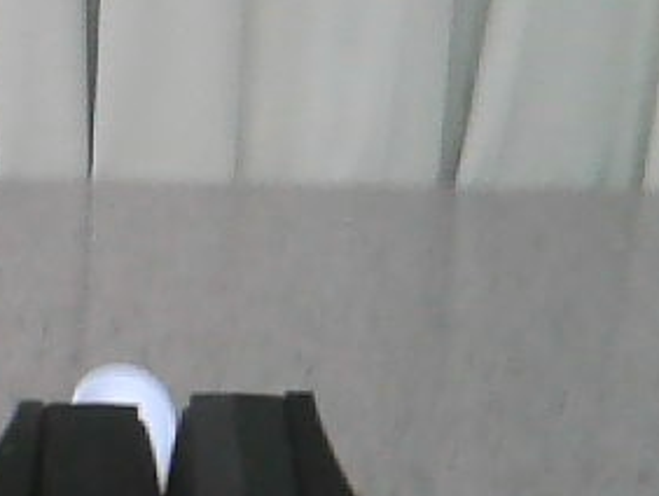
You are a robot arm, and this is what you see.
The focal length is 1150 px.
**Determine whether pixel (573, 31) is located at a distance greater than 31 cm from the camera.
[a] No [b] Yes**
b

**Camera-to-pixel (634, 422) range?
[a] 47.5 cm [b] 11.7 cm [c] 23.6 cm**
a

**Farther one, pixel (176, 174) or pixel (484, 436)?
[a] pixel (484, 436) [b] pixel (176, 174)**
b

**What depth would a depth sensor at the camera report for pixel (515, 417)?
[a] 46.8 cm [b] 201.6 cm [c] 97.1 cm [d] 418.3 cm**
a

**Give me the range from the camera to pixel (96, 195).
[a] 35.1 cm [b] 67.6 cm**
b

